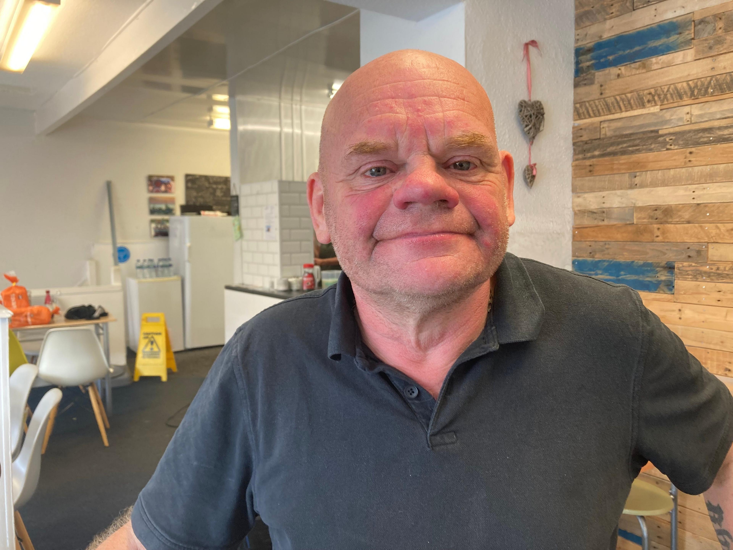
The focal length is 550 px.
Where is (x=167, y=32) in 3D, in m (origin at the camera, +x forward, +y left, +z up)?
(3.19, 1.15, 1.41)

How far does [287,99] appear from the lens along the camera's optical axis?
17.8 ft

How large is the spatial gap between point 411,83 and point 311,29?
329 centimetres

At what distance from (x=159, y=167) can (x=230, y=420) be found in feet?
24.7

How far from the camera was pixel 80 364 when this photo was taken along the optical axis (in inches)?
166

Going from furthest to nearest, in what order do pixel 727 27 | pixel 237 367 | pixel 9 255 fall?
pixel 9 255
pixel 727 27
pixel 237 367

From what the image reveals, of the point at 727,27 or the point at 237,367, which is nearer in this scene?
the point at 237,367

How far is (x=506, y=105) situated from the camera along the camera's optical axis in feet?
7.73

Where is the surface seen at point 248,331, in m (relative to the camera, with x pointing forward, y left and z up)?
(1.05, 0.23, -0.11)

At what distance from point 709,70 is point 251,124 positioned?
13.8 ft

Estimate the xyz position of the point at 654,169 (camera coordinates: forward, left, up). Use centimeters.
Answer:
(231, -121, 44)

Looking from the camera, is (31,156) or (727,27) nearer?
(727,27)

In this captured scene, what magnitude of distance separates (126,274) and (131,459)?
4205 mm

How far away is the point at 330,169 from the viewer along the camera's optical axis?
37.7 inches

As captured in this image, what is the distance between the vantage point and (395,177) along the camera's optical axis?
875 millimetres

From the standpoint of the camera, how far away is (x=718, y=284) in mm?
2133

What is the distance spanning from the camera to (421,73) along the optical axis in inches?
35.8

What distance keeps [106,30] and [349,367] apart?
386cm

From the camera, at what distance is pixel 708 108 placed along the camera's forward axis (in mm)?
2137

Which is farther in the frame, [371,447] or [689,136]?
[689,136]

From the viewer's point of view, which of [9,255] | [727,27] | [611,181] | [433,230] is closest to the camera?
[433,230]

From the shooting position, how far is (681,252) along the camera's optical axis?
2.23 m

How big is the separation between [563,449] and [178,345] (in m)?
6.89
